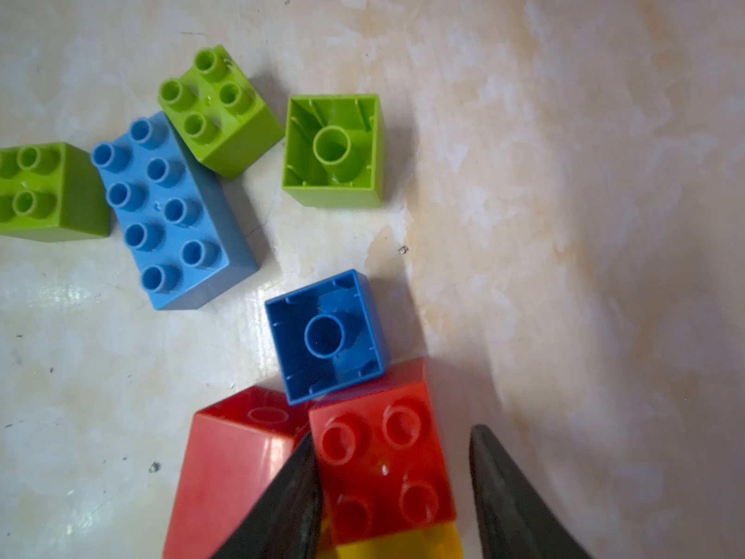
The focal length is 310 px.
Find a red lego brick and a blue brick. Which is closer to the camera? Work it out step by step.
Red lego brick: pixel (382, 466), depth ≈ 7.8 cm
Blue brick: pixel (183, 237), depth ≈ 11.1 cm
Depths: 7.8 < 11.1
Answer: red lego brick
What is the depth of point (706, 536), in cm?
10.3
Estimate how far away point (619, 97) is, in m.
0.121
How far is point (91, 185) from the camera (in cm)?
12.8
